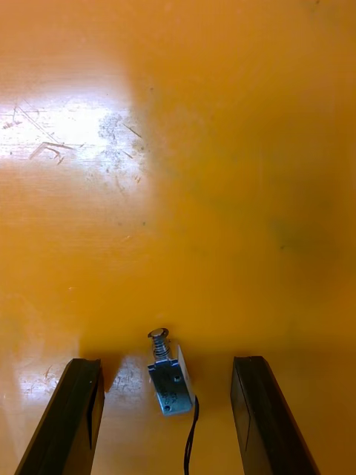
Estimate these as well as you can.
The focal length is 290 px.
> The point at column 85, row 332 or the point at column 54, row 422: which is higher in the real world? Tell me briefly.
The point at column 54, row 422 is higher.
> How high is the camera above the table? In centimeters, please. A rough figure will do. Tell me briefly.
It's 9 centimeters up.
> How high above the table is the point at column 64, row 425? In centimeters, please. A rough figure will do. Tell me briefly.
It's 3 centimeters up.
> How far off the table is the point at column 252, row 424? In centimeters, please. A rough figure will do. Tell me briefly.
It's 3 centimeters up.
